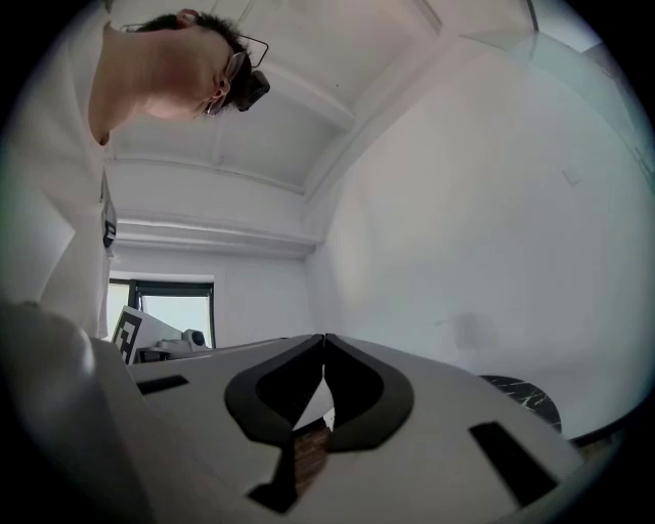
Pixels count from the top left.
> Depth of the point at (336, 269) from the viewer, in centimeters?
146.8 cm
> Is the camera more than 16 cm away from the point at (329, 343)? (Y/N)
N
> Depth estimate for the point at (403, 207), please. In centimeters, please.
95.6 cm
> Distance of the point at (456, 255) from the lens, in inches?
27.3 in
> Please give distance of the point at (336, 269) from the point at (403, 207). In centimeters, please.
80.8 cm
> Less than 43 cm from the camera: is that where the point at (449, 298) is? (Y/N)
N
